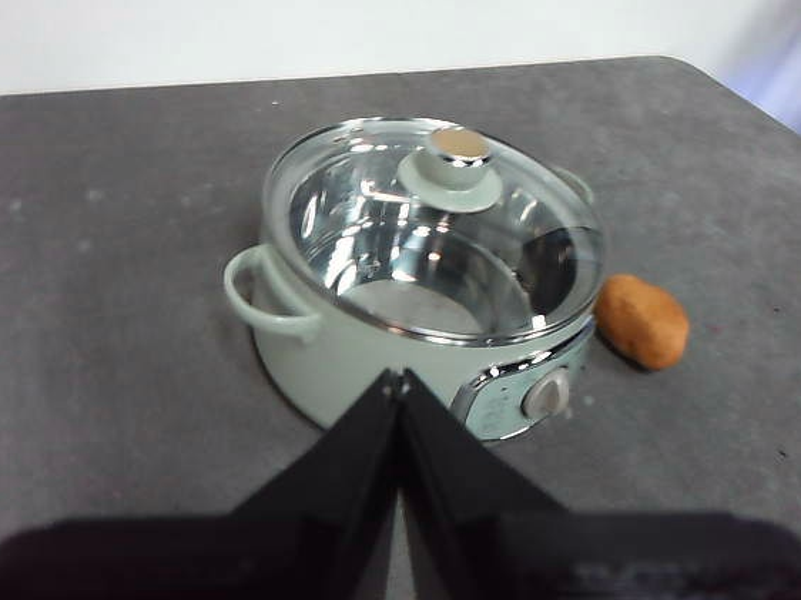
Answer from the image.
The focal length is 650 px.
If we only count the gripper's forward direction, how far is the pot seen at (415, 280) from the fingertips? (in millimetres) Roughly is fine. Just the number.
Answer: 420
The pot seen at (415, 280) is on the left or the right of the end effector?
Answer: right
